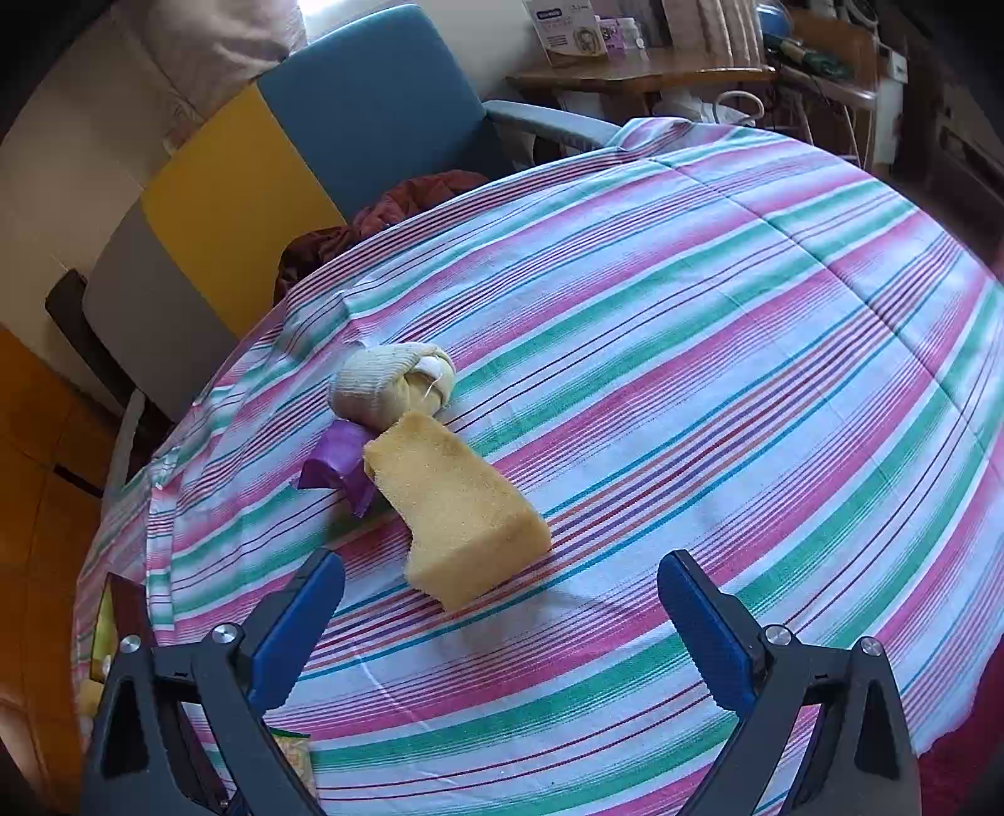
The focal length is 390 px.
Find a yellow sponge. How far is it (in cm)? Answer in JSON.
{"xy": [475, 531], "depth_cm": 13.9}
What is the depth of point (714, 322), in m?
0.194
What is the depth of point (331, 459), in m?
0.195
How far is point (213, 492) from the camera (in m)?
0.282
